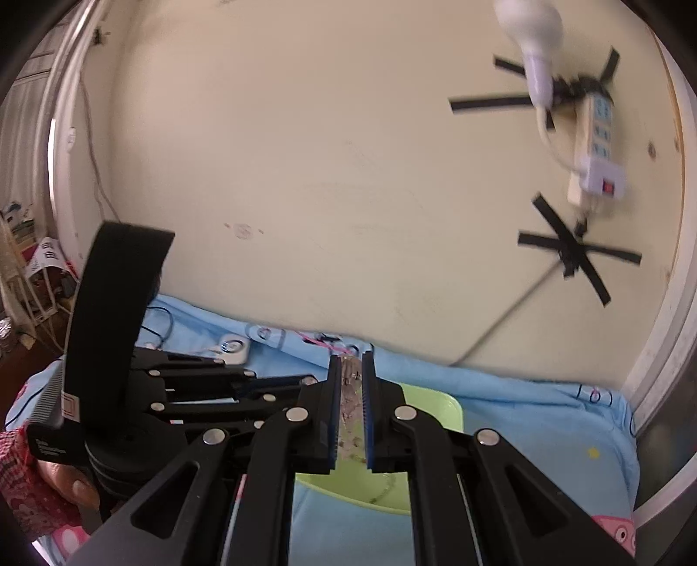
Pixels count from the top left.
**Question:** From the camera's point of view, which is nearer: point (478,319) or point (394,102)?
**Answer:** point (394,102)

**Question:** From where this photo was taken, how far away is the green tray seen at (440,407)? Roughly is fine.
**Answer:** about 31 cm

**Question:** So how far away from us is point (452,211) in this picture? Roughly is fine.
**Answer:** about 31 cm

